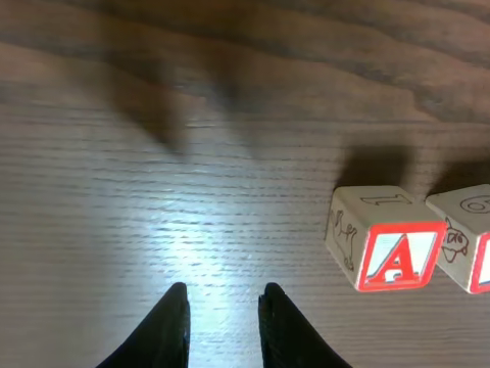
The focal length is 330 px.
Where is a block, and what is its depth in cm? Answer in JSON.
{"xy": [386, 233], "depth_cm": 11.3}
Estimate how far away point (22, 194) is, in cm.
12.3
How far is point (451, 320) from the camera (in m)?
0.18
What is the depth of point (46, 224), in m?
0.13
